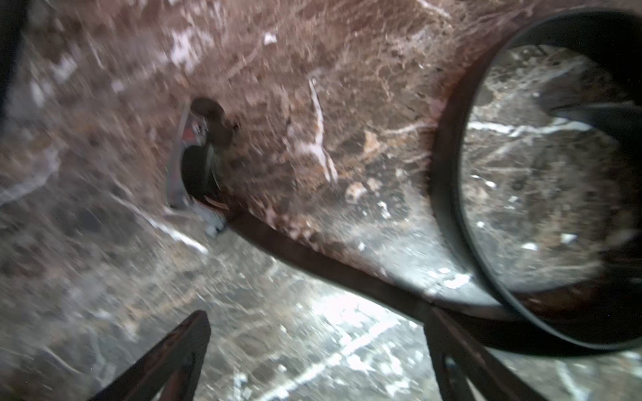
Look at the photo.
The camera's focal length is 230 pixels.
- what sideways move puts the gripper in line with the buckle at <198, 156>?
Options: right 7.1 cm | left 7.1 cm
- left 7.1 cm
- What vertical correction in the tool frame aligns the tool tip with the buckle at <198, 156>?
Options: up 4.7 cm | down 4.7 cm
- up 4.7 cm
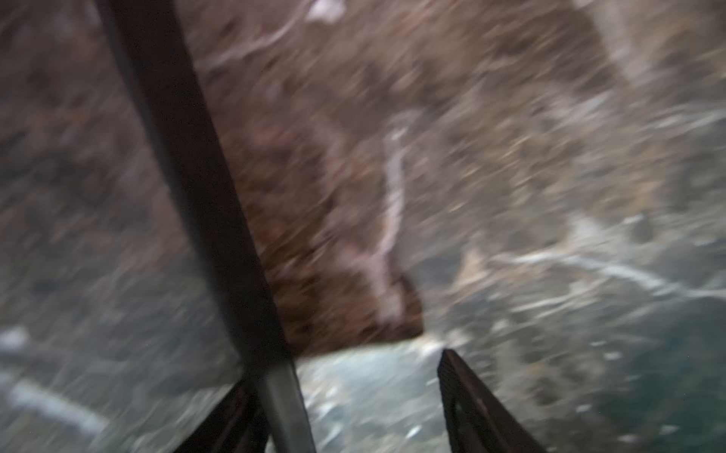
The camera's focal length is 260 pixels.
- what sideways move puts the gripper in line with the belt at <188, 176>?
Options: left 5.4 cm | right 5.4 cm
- left 5.4 cm
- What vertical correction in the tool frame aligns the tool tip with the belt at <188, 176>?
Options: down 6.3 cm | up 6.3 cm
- up 6.3 cm
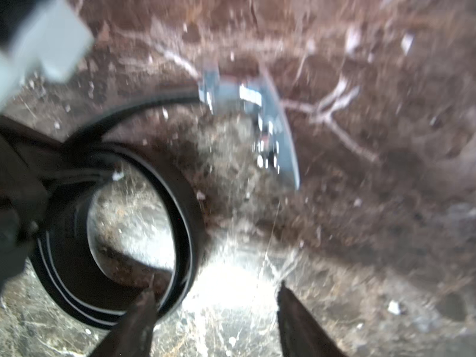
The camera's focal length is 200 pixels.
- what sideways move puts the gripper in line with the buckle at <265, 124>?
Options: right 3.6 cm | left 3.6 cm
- right 3.6 cm
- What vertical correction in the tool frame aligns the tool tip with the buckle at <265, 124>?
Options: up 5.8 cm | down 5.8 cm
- up 5.8 cm
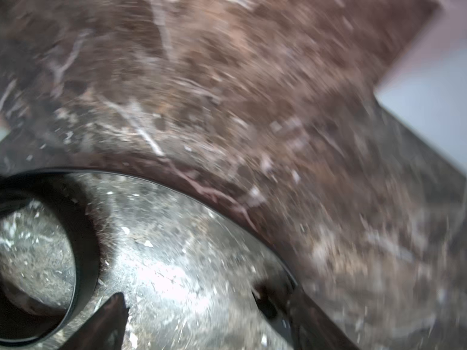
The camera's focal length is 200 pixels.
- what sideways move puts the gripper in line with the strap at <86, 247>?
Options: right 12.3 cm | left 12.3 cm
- left 12.3 cm
